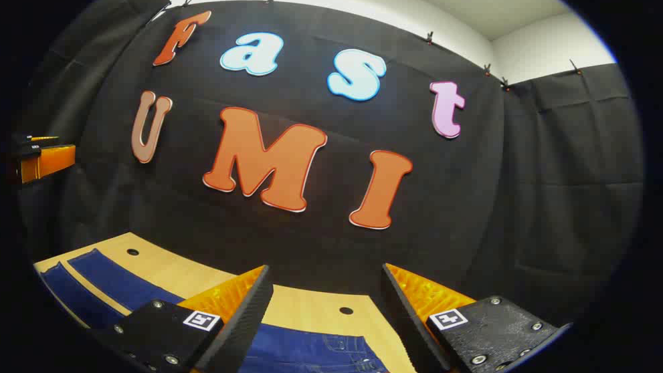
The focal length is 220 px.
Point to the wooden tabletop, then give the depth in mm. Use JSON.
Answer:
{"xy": [301, 305], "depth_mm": 648}

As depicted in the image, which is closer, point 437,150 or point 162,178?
point 162,178

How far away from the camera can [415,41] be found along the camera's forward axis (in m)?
0.681

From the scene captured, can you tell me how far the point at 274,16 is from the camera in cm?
56.5

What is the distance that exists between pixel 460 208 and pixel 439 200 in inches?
5.13

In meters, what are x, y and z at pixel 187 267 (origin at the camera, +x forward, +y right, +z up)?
(0.634, -0.547, -0.366)

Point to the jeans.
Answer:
(301,363)

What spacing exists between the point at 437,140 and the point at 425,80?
0.925 ft

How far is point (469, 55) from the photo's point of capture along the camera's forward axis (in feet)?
2.532

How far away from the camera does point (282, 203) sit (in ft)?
2.127

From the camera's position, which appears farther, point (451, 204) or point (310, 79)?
point (451, 204)

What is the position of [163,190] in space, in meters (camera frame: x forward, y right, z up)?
(0.589, -0.595, -0.029)

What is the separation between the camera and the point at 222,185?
23.93 inches

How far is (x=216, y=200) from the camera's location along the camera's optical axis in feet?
2.042

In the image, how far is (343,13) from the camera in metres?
0.613

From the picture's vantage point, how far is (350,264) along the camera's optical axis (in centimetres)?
75.1

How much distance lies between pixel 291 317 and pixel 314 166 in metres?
0.563

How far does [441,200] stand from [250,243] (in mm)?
729
